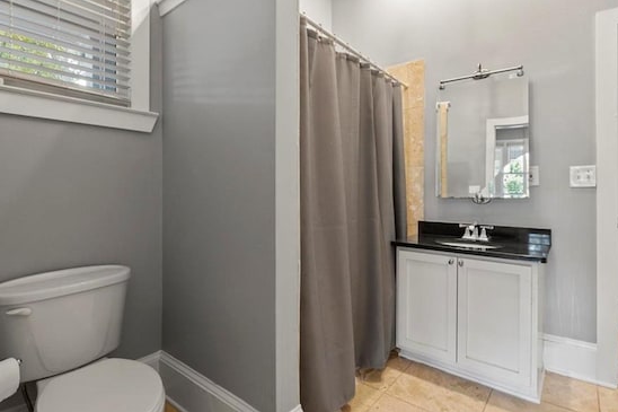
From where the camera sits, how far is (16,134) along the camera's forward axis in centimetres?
158

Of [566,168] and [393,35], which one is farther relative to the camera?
[393,35]

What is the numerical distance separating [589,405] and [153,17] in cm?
300

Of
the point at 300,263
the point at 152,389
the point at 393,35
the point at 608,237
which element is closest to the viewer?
the point at 152,389

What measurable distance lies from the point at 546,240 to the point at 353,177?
1.20 metres

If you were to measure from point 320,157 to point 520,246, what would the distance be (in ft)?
4.24

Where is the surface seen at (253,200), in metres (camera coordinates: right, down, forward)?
(-0.23, -0.02, 1.54)

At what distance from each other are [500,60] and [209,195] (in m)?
1.95

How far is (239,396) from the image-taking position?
1.61 m

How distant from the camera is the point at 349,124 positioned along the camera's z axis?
2007 mm

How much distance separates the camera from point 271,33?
145cm

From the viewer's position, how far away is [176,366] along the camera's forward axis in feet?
6.33

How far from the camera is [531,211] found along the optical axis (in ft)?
7.27

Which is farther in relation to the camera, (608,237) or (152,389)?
(608,237)

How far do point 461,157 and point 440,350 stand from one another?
1214mm

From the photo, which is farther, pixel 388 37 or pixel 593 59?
pixel 388 37

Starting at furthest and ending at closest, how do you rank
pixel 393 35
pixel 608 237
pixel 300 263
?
1. pixel 393 35
2. pixel 608 237
3. pixel 300 263

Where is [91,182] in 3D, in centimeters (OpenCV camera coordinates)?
(-103, -11, 179)

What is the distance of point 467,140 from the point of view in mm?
2416

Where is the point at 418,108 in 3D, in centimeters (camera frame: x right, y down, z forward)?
(77, -68, 260)

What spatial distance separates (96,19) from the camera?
182 centimetres

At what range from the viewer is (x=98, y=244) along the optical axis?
181 centimetres

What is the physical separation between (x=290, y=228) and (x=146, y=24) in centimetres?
138
